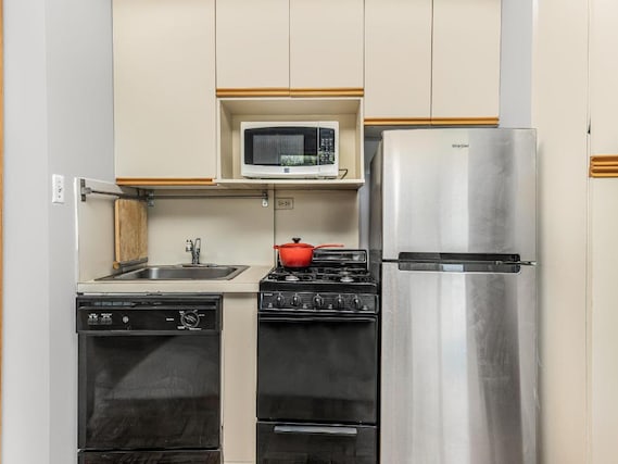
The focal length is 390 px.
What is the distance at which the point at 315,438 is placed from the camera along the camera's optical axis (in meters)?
1.60

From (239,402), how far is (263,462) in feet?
0.84

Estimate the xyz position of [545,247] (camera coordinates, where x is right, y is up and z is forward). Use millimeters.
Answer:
(964, -62, 1594)

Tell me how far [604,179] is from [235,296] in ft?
4.74

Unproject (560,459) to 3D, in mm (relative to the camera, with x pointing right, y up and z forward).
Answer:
(954, -860, 1484)

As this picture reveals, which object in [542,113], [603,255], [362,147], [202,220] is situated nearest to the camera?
[603,255]

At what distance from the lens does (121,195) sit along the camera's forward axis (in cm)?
202

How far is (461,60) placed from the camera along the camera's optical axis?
6.30ft

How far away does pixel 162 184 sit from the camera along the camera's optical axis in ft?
6.51

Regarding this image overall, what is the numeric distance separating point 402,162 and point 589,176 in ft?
2.09

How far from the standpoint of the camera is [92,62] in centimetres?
176

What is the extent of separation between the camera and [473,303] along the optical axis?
5.06 feet

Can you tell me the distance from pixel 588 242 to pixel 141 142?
1.99 metres

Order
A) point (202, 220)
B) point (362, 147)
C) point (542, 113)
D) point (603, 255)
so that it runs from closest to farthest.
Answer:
point (603, 255) → point (542, 113) → point (362, 147) → point (202, 220)

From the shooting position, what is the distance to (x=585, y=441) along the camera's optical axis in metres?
1.36

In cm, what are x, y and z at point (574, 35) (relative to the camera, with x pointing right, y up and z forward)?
(98, 73, 145)

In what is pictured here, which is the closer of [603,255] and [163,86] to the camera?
[603,255]

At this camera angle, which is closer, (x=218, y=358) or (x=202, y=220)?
(x=218, y=358)

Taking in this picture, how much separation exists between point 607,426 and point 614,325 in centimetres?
35

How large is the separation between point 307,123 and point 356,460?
1523 millimetres

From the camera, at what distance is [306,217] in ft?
7.54

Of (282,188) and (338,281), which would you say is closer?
(338,281)

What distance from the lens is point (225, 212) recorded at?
91.0 inches
